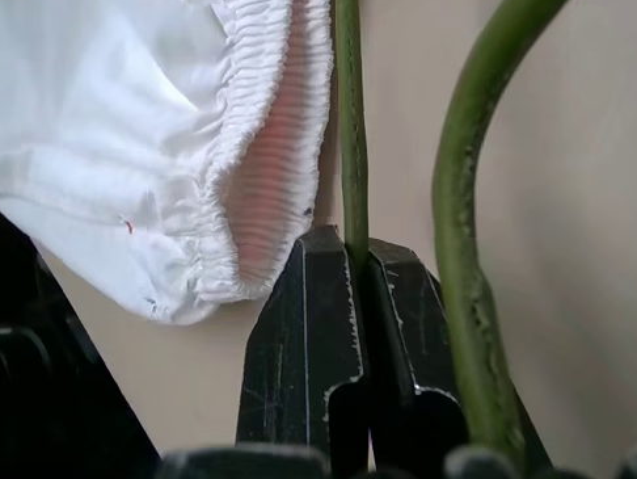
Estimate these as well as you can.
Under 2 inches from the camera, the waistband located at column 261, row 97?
no
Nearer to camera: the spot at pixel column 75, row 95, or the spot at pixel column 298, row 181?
the spot at pixel column 298, row 181
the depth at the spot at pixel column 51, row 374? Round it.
15 inches
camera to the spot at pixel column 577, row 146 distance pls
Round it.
5 inches
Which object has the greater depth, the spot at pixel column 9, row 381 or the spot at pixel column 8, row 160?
the spot at pixel column 9, row 381
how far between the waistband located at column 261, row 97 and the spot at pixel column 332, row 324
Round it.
4 inches
